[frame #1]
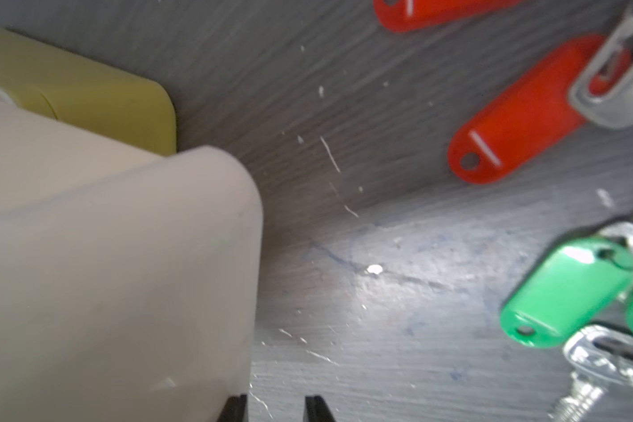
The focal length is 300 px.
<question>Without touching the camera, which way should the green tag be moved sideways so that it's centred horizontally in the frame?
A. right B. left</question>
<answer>B</answer>
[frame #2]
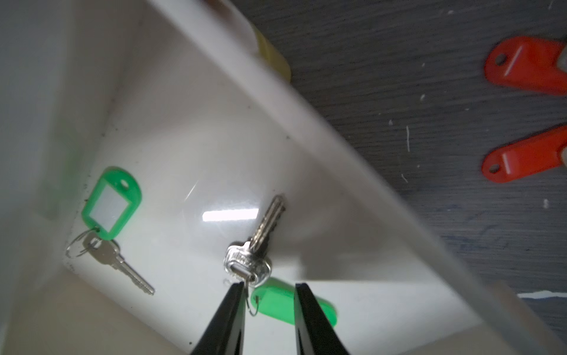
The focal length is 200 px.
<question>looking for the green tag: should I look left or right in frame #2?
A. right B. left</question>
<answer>B</answer>
